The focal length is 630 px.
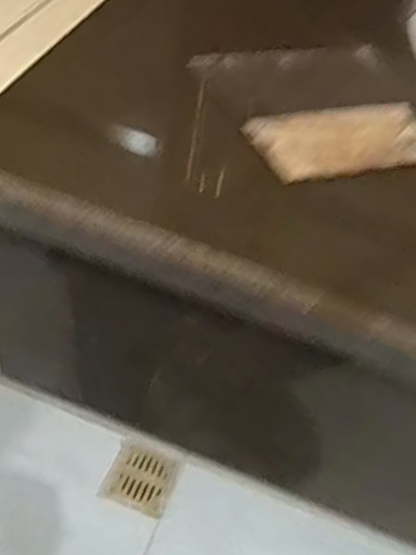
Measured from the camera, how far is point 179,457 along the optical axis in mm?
1039

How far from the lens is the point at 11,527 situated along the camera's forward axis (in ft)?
3.128

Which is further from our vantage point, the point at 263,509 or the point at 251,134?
the point at 263,509

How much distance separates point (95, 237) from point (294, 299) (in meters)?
0.085

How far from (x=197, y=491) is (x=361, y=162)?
2.650 ft

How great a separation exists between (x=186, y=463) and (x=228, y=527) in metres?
0.117

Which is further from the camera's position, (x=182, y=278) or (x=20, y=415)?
(x=20, y=415)

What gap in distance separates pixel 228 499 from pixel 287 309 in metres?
0.810

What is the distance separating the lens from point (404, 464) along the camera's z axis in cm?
103.9

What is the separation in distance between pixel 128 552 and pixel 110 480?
0.107 meters

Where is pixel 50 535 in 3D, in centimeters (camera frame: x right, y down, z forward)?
(-23.1, 37.7, 96.1)

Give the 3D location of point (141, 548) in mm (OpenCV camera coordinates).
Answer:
(-99, 401, 970)

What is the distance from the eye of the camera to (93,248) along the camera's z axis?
0.860ft

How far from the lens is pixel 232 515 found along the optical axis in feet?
3.198

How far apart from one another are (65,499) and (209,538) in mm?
226

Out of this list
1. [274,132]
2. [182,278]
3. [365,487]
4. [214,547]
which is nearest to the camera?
[182,278]

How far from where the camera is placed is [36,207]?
0.851 ft

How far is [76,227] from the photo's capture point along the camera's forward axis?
260mm

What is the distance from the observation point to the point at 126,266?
0.263 metres

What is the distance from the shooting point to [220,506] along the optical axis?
98.4cm

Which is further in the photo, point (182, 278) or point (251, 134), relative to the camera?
point (251, 134)

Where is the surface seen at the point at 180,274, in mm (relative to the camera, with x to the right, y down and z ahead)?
(-11, -2, 255)

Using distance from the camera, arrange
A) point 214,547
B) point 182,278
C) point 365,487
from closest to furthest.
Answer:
point 182,278
point 214,547
point 365,487
